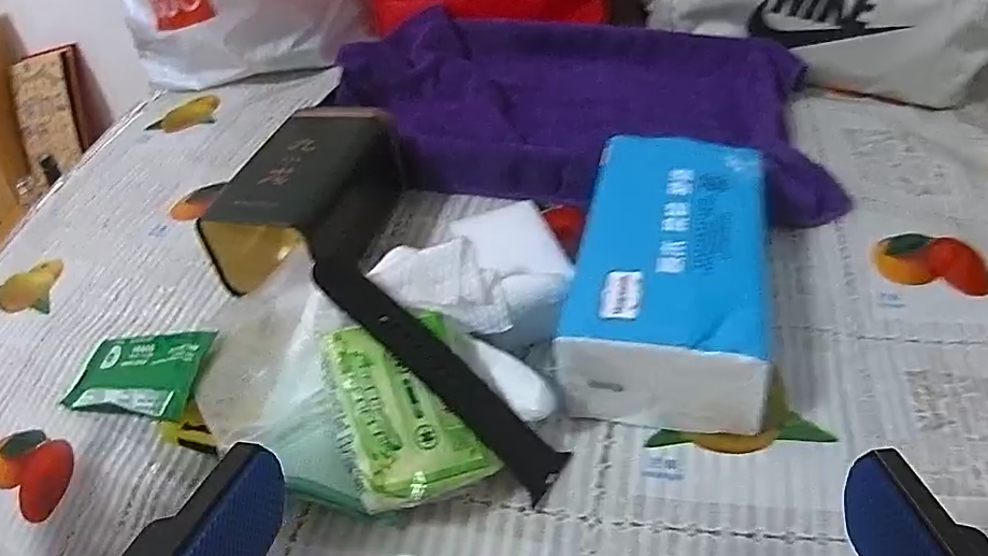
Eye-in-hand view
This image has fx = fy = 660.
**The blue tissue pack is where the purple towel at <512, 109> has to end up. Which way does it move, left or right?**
right

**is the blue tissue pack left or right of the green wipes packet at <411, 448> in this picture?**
right

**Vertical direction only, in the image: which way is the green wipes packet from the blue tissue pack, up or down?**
down

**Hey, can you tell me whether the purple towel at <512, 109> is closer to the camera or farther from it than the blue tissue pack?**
farther

